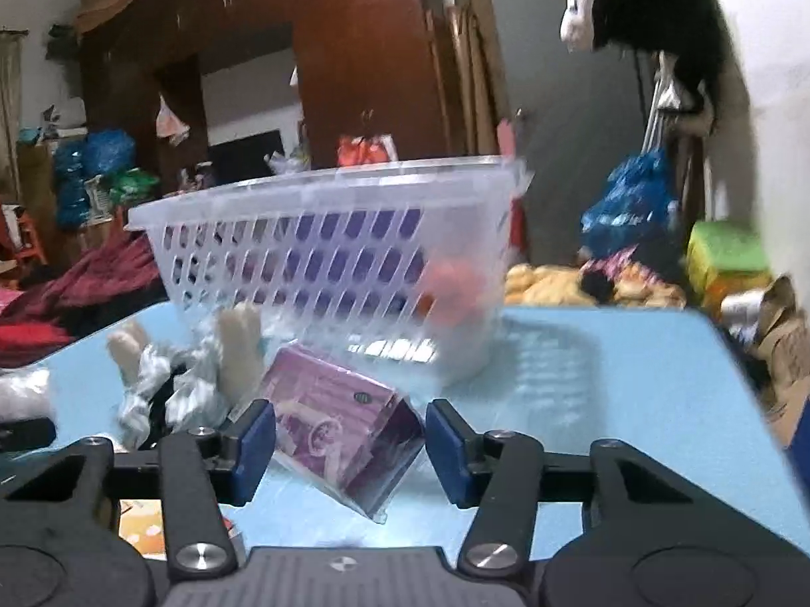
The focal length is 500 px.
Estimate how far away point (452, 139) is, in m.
2.439
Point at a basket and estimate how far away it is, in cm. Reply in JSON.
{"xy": [330, 248], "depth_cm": 29.0}
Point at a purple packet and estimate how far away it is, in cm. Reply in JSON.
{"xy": [340, 435], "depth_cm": 13.4}
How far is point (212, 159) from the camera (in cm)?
329.2
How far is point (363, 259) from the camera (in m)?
0.287
